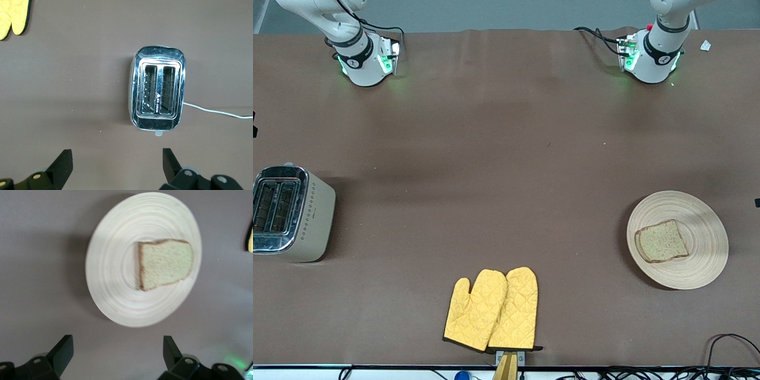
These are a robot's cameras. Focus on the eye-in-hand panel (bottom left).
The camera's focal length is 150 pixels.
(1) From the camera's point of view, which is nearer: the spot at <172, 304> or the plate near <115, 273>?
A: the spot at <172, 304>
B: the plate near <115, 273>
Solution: B
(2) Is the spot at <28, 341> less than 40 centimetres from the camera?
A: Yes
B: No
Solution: A
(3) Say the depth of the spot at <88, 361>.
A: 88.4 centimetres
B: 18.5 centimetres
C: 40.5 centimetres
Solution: C
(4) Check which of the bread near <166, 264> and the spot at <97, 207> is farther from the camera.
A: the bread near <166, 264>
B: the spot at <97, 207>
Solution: A
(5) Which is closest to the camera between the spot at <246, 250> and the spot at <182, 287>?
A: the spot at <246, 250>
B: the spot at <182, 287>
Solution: B
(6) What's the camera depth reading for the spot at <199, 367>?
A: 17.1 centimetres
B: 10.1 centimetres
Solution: B
